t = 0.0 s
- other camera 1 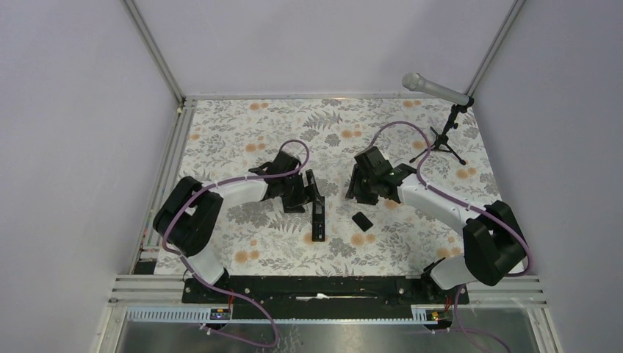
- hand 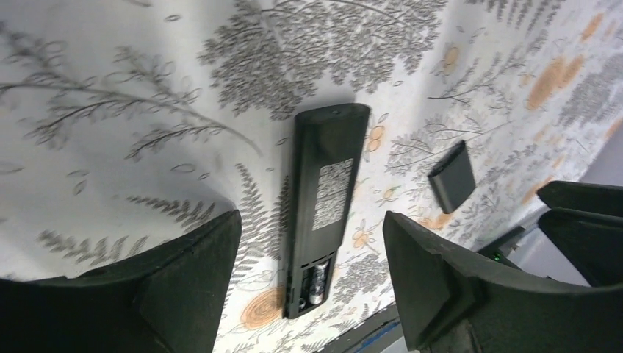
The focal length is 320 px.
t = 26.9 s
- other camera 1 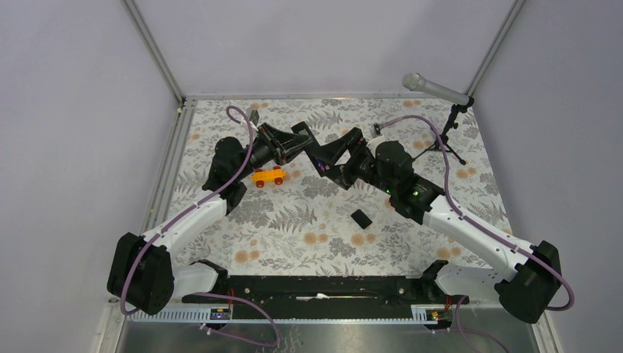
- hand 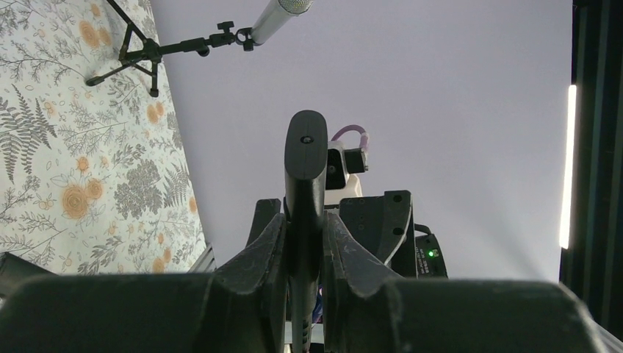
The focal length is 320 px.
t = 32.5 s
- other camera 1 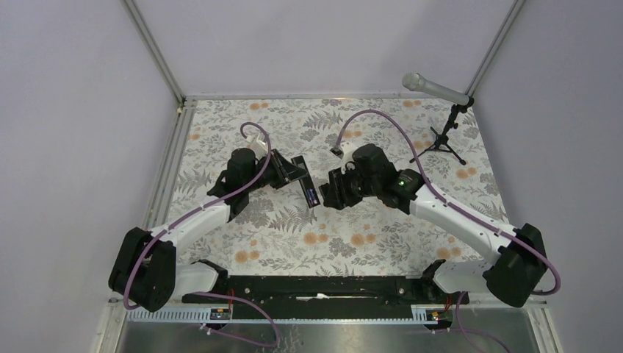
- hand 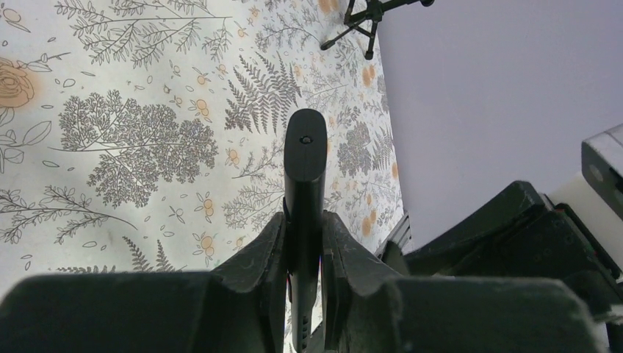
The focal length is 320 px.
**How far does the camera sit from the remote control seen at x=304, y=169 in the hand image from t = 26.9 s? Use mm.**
98 millimetres.

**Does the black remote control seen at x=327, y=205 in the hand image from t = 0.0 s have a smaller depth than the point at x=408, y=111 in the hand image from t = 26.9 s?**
Yep.

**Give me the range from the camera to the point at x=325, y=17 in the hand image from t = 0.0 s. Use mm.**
122 millimetres.

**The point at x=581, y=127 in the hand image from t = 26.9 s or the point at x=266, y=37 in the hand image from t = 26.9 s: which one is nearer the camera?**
The point at x=266, y=37 in the hand image from t = 26.9 s.

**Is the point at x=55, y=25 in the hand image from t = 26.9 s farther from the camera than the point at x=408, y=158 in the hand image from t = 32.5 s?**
Nope.

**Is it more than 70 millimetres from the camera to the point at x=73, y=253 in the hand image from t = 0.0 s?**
Yep.

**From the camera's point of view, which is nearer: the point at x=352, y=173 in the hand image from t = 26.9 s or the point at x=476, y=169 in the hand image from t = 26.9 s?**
The point at x=352, y=173 in the hand image from t = 26.9 s.

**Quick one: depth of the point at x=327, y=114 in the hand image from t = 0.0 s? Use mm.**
136 millimetres.

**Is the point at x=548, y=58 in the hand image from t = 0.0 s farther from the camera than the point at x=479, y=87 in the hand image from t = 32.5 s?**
Nope.

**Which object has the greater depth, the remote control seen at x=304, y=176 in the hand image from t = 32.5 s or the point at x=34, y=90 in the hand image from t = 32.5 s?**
The point at x=34, y=90 in the hand image from t = 32.5 s.

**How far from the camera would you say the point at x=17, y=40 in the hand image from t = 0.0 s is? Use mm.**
79 millimetres.

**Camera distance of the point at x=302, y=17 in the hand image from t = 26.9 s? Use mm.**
723 millimetres.

